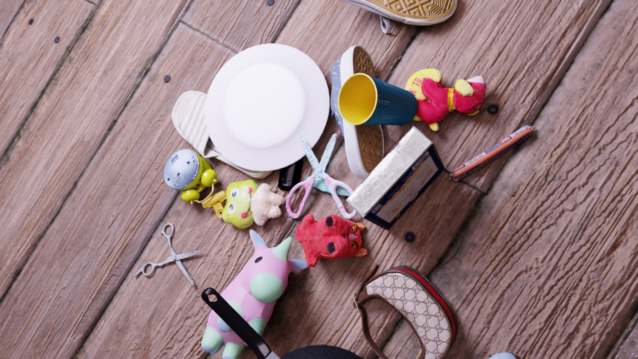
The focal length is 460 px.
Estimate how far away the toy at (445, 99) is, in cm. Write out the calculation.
Opposite edges: (405, 89), (485, 89)
Physical span across the line of sight ≈ 13.3 cm
Span in pixels = 485 - 405 = 80 px
Distance = focal length × physical span / span in pixels = 460 × 13.3 / 80 = 76.5 cm
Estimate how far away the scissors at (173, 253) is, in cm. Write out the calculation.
Opposite edges: (168, 222), (135, 277)
Physical span across the line of sight ≈ 12.6 cm
Span in pixels = √((168 - 135)² + (277 - 222)²) = 64 px
Distance = focal length × physical span / span in pixels = 460 × 12.6 / 64 = 90.6 cm
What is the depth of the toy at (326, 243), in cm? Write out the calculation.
Opposite edges: (296, 239), (362, 239)
Physical span across the line of sight ≈ 11.2 cm
Span in pixels = 362 - 296 = 66 px
Distance = focal length × physical span / span in pixels = 460 × 11.2 / 66 = 78.1 cm
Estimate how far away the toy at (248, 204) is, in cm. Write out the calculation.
Opposite edges: (221, 212), (281, 212)
Physical span across the line of sight ≈ 11.1 cm
Span in pixels = 281 - 221 = 60 px
Distance = focal length × physical span / span in pixels = 460 × 11.1 / 60 = 85.1 cm
